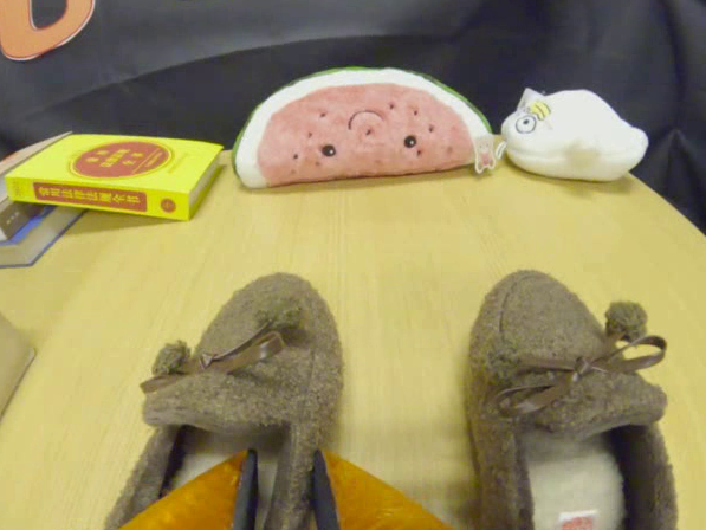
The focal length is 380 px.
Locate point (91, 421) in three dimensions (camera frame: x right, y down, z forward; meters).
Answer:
(-0.149, 0.104, 0.165)

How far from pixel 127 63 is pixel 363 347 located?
0.758m

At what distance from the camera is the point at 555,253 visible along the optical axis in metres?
0.313

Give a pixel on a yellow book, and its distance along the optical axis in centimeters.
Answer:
[118,173], 37.9 centimeters

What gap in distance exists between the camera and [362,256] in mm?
315

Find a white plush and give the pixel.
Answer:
[574, 136]

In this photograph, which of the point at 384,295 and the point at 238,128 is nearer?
the point at 384,295

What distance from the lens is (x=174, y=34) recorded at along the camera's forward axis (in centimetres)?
53.2

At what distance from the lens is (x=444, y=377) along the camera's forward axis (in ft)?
0.658

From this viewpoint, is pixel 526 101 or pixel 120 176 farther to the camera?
pixel 526 101

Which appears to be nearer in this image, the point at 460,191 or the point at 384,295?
the point at 384,295

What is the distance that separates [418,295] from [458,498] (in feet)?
0.532

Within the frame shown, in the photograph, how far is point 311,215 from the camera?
0.386 m

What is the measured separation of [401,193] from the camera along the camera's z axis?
0.430 metres

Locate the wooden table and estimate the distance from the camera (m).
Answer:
(396,234), 0.346 m

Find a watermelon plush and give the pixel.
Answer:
(361, 130)

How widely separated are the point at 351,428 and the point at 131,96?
0.780m

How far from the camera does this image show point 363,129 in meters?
0.393

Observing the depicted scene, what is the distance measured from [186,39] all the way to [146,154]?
1.114ft

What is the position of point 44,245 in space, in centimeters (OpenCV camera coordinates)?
(-38.1, -3.6, 36.1)

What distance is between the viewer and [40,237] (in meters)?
0.357
